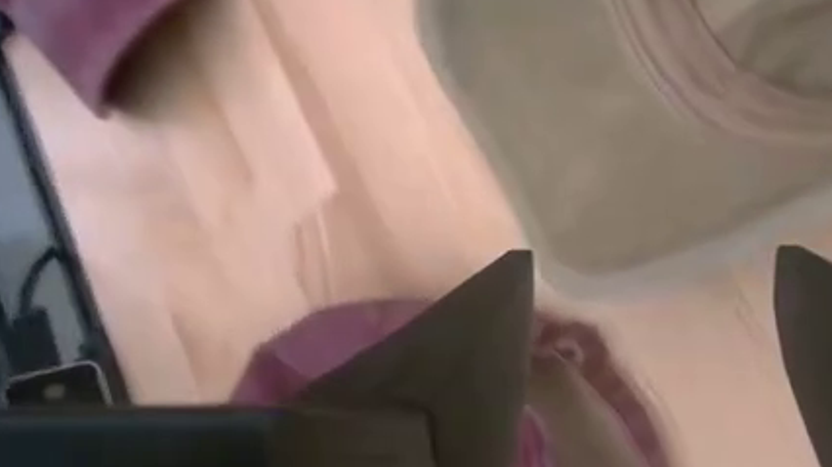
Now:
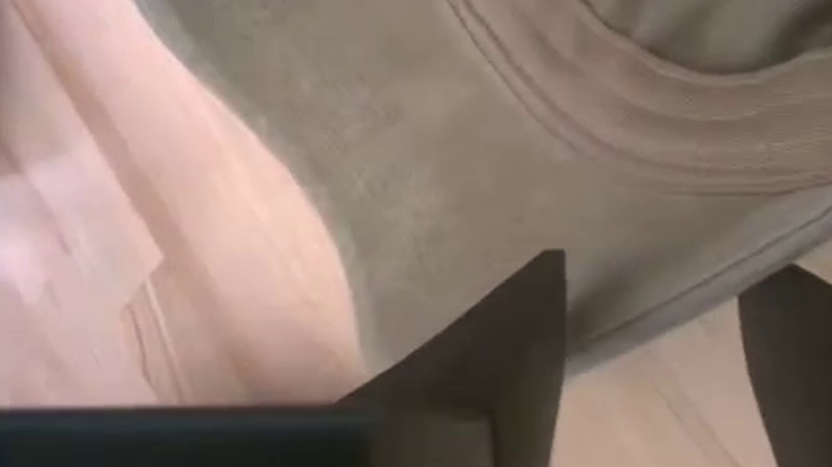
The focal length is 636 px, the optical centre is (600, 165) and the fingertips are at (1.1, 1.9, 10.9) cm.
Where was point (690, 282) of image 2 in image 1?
[787, 213]
